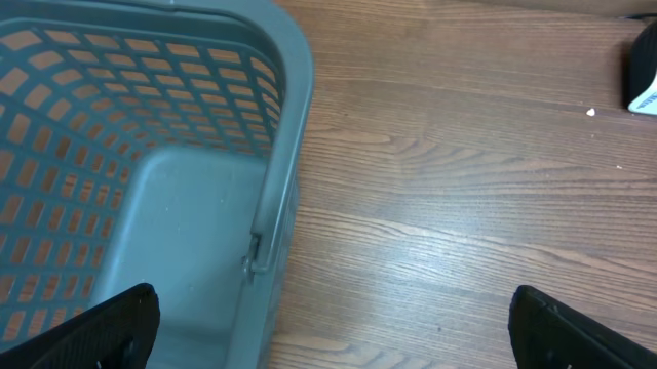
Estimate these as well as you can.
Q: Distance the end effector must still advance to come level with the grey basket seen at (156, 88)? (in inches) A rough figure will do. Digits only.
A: 10
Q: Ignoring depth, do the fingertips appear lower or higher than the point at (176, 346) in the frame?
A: higher
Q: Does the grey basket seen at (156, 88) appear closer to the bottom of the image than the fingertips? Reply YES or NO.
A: NO
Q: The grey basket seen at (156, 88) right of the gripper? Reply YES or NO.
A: NO
